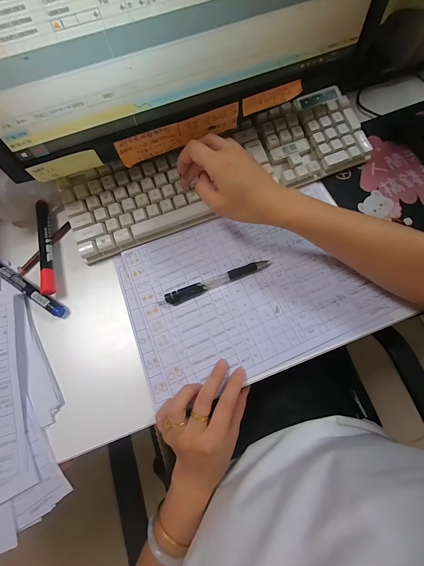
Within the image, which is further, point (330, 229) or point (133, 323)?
point (133, 323)

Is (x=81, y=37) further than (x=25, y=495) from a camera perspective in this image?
No

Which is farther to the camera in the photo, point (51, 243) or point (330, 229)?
point (51, 243)

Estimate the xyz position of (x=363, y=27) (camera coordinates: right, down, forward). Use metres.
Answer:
(0.169, -0.286, 0.279)

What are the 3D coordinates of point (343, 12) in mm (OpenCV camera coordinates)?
(138, -283, 261)

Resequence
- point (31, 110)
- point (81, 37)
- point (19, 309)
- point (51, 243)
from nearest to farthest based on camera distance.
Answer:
point (81, 37) → point (31, 110) → point (19, 309) → point (51, 243)

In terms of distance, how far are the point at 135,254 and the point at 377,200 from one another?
0.347m

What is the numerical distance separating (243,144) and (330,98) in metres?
0.152

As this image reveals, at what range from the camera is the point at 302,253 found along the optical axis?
0.332 metres

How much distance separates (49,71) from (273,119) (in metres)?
0.269

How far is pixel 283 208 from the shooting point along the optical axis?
0.261m

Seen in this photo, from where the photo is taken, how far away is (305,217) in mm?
252

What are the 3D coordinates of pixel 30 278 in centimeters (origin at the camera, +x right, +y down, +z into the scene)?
(-25.0, -0.7, 34.2)

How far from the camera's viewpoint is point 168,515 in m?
0.280

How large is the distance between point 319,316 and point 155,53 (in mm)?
324

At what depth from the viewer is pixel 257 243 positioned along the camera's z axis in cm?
33.9

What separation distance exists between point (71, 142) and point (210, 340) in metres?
0.271

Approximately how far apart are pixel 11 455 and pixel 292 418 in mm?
320

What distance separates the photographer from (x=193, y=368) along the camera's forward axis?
290 mm

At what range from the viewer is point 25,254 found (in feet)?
1.152

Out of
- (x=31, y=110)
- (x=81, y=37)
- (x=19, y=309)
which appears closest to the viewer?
(x=81, y=37)

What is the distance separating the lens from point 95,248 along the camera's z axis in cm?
32.2

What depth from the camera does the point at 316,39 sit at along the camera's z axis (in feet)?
0.899
